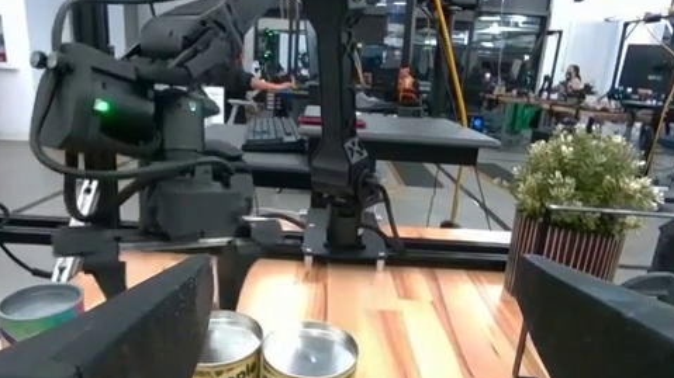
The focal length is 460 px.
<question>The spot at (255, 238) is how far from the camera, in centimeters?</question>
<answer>38.8</answer>
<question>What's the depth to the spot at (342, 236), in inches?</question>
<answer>27.1</answer>
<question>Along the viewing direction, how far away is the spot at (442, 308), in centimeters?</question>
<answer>57.4</answer>
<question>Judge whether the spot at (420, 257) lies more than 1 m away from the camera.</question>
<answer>no</answer>
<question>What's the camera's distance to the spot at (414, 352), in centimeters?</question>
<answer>48.2</answer>
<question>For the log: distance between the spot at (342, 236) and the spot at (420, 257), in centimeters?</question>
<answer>12.2</answer>
